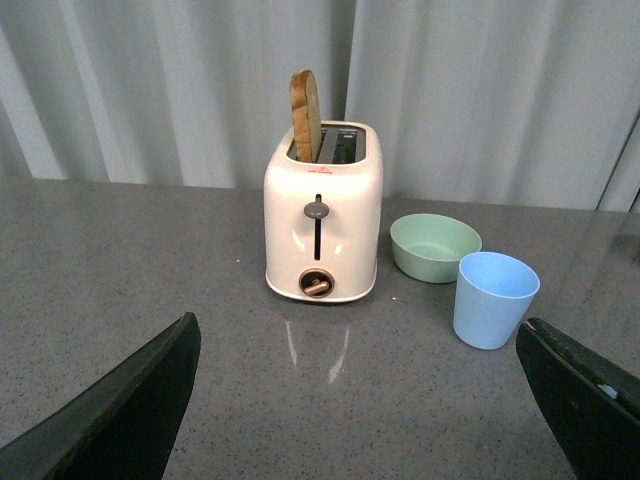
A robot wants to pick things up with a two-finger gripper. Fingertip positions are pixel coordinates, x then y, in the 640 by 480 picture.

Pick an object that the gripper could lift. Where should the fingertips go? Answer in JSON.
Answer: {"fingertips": [[448, 281], [538, 307]]}

